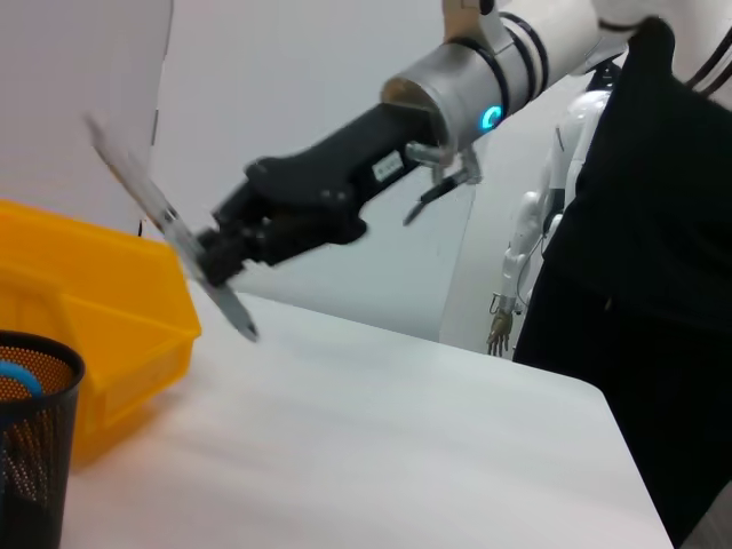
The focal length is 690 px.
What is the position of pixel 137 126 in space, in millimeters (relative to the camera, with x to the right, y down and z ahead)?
(-255, -175, 812)

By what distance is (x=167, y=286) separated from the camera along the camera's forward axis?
1.747 ft

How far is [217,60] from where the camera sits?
32.23 inches

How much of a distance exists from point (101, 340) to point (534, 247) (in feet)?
6.18

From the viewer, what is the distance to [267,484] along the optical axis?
0.46 meters

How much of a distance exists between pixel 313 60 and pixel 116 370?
0.49 metres

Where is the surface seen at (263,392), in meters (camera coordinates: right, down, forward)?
(-0.081, 0.100, 0.599)

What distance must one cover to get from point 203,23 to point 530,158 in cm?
169.4

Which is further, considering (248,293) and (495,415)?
(248,293)

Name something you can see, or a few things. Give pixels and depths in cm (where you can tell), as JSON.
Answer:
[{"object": "bin", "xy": [109, 313], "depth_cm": 54.2}, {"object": "pen", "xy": [167, 221]}]

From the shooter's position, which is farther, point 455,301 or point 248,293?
point 455,301

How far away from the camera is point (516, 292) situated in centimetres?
233.2

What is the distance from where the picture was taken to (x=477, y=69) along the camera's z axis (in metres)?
0.41

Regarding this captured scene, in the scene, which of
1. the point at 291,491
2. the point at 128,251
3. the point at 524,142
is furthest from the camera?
the point at 524,142

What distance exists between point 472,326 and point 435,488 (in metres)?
2.03

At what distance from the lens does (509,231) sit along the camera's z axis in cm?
240.1

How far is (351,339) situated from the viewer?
77.7 centimetres

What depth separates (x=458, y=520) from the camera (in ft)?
1.54
